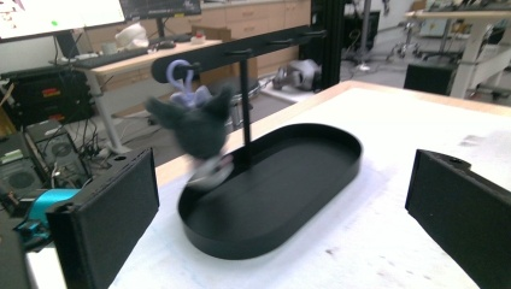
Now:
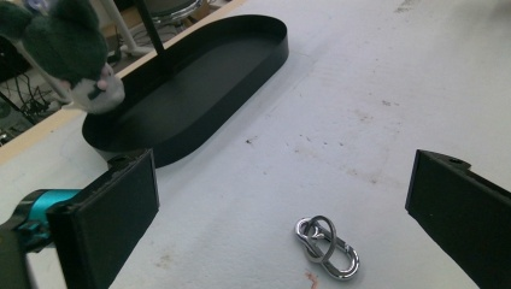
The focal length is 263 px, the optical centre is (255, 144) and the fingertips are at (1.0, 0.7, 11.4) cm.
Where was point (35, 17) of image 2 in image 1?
[189, 111]
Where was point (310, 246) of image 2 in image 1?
out of view
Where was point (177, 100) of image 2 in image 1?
[256, 191]
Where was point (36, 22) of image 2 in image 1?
[190, 115]
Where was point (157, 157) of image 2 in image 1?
[239, 250]
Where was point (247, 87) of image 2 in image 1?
[327, 195]
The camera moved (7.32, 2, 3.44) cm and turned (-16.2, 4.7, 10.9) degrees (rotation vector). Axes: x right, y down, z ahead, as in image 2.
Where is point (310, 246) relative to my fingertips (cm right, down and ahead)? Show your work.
In image 1: out of view, so can't triangulate
Depth by eye ~ 17.8 cm
Right of the camera = (x - centre x) * depth / focal length = (310 - 255) * 17.8 / 263 = 3.7 cm
Down from the camera = (y - centre y) * depth / focal length = (246 - 144) * 17.8 / 263 = 6.9 cm
From the fingertips = (right, down, depth) - fingertips = (3.7, 6.9, 17.8) - (1.0, 0.7, 11.4) = (2.7, 6.2, 6.4) cm
Between the fingers? no
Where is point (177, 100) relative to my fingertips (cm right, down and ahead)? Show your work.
In image 1: (256, 191)
Lens distortion: small
Without the rotation = (256, 191) rotated by (16.2, -4.7, -10.9) degrees = (236, 118)
Parallax in x = 236 - 177 = 59 px
Pixels from centre = 236 - 255 = -19 px
Depth = (focal length * move right - pixels from centre * move ahead) / parallax = (263 * 7.32 - (-19) * 3.44) / 59 = (1925.16 - (-65.36)) / 59 = 1990.52 / 59 = 33.7 cm
Right of the camera = (x - centre x) * depth / focal length = (177 - 255) * 33.7 / 263 = -10.0 cm
Down from the camera = (y - centre y) * depth / focal length = (100 - 144) * 33.7 / 263 = -5.6 cm
From the fingertips = (right, down, depth) - fingertips = (-10.0, -5.6, 33.7) - (1.0, 0.7, 11.4) = (-11.0, -6.3, 22.3) cm
Between the fingers? no
